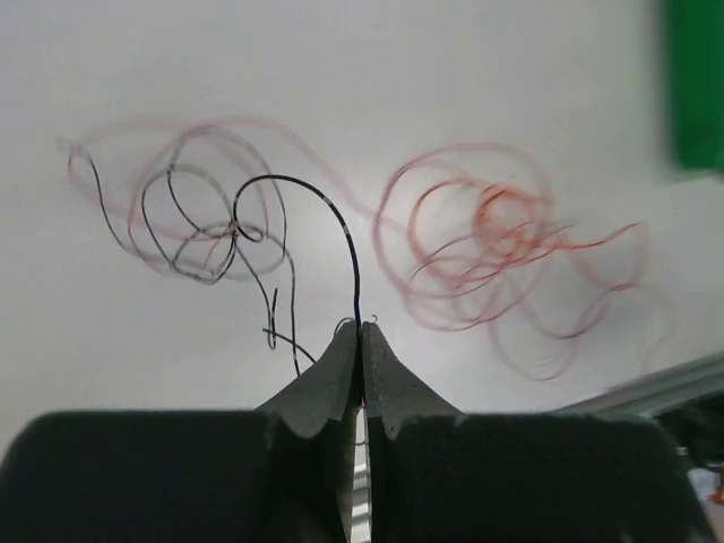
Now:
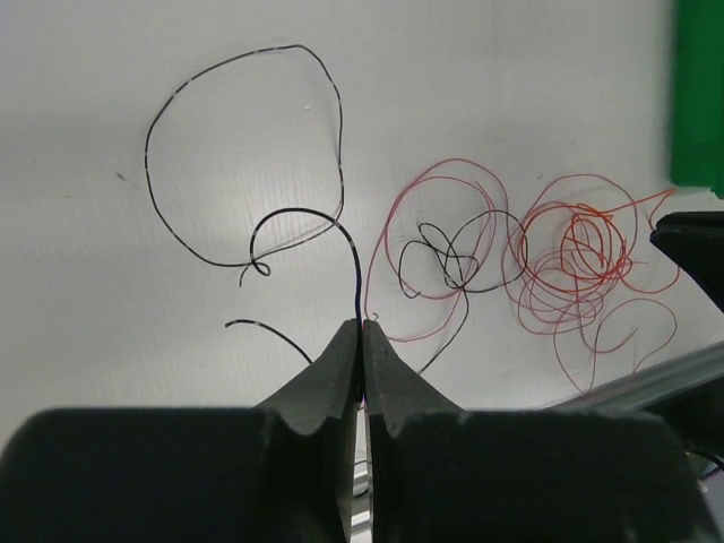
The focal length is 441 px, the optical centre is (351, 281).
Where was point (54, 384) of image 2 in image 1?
[61, 397]
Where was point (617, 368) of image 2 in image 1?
[606, 370]
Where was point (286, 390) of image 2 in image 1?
on the gripper
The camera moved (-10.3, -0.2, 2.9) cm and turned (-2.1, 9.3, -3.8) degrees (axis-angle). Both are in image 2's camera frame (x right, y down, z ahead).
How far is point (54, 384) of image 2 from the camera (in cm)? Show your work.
Match in image 1: (61, 397)
Lens distortion: small
Without the rotation = (61, 397) rotated by (2.1, -9.3, 3.8) degrees = (-59, 370)
Disparity in x = -59 − 54 = -113 px
Pixels from centre = -59 − 351 = -410 px
Depth = (focal length × move right − pixels from centre × move ahead) / disparity = (441 × (-10.3) − (-410) × 2.9) / (-113) = (-4542.3 − (-1189)) / (-113) = -3353.3 / (-113) = 29.7 cm
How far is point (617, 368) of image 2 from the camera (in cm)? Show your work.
Match in image 1: (606, 370)
Lens distortion: too large to triangulate
Depth by eye ≈ 47.1 cm
